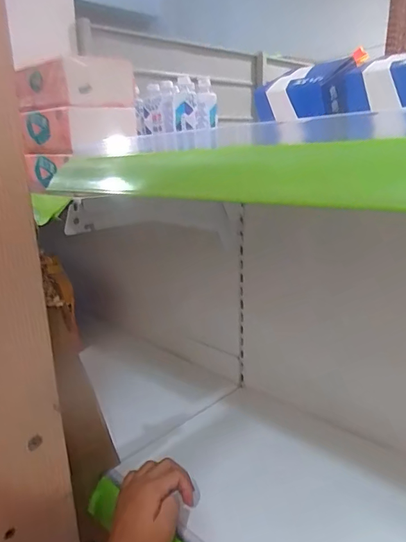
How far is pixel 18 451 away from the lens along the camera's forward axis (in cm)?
42.3

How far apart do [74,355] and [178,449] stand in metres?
0.23

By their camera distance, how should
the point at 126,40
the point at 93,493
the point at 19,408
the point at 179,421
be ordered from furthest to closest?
1. the point at 126,40
2. the point at 179,421
3. the point at 93,493
4. the point at 19,408

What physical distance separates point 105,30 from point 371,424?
0.96 m

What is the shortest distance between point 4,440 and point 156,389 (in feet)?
1.23

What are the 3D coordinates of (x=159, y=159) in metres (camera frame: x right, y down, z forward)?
(-0.035, -0.090, 0.348)

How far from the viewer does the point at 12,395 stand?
0.40 meters

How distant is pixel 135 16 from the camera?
176.7 cm

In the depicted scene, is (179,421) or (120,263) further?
(120,263)

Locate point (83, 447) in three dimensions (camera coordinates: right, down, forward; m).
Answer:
(-0.149, 0.220, 0.530)

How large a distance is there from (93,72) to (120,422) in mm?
502

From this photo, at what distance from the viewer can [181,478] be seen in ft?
1.66

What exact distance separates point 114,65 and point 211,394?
53.6cm

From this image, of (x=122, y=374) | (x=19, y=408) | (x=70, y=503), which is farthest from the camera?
(x=122, y=374)

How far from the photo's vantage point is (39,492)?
45.0cm

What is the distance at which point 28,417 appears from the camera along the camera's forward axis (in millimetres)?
419

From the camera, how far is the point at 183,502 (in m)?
0.52

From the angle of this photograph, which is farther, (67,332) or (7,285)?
(67,332)

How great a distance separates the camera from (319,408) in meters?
0.66

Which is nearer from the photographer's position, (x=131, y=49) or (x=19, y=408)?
(x=19, y=408)

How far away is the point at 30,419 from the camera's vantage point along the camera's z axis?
1.387 feet

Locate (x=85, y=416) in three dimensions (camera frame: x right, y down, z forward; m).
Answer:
(-0.147, 0.182, 0.533)

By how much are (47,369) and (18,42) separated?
0.74 meters
